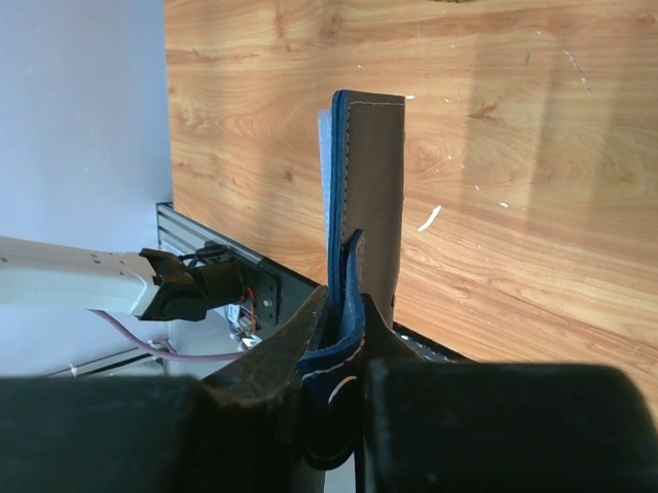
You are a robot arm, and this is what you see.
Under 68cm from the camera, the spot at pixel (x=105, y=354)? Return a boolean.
false
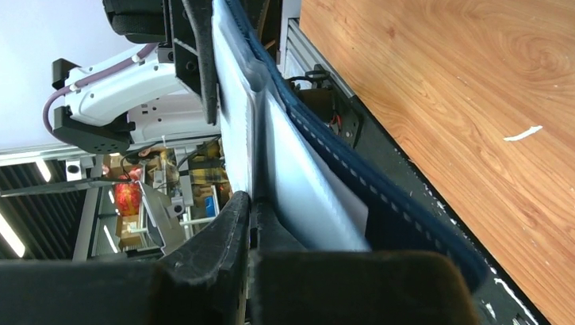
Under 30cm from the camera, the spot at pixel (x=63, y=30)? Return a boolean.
false
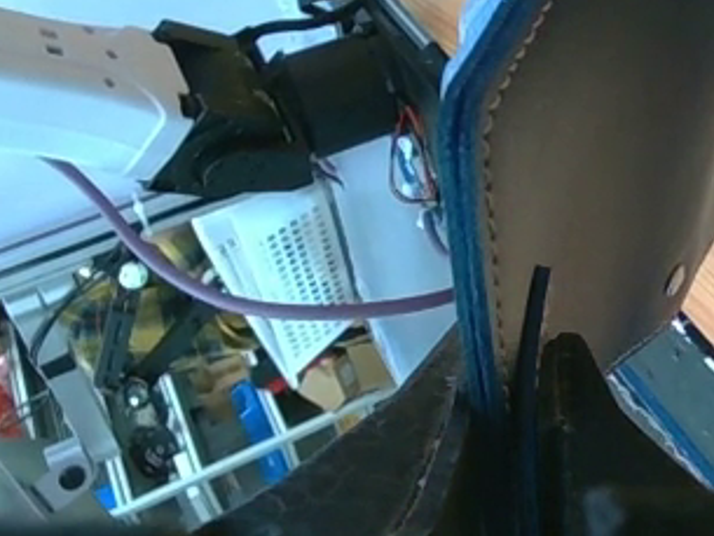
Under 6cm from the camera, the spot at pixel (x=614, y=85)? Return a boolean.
false
